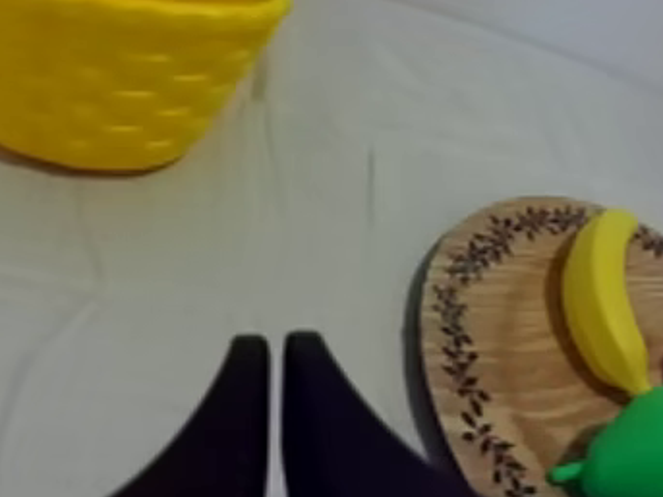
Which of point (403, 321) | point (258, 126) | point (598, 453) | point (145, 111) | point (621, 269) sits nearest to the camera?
point (598, 453)

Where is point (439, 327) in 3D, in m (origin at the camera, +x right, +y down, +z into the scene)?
(0.056, 0.041, 0.386)

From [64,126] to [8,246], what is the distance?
0.222ft

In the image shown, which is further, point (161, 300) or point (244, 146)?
point (244, 146)

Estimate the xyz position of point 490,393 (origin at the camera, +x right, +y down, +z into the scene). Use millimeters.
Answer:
(81, 73, 369)

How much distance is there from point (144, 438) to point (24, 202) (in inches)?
5.95

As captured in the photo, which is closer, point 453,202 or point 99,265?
point 99,265

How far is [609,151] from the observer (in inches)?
24.88

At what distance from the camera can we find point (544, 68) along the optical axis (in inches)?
27.99

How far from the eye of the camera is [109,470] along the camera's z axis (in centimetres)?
28.3

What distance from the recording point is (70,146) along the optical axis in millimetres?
371

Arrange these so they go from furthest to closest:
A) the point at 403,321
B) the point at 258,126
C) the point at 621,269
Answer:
the point at 258,126
the point at 621,269
the point at 403,321

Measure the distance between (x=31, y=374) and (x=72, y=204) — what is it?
113 mm

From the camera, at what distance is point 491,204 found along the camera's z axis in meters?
0.51

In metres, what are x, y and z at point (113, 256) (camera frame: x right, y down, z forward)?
(-0.110, 0.004, 0.366)

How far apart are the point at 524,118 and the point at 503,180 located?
11.1 centimetres

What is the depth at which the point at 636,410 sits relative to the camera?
13.29 inches

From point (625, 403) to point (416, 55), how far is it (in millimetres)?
361

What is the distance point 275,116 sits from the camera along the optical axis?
50.4cm

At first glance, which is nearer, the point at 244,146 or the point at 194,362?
the point at 194,362

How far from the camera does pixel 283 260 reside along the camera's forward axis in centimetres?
40.4

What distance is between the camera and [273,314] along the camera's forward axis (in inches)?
14.73

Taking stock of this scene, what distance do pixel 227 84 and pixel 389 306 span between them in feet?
0.48
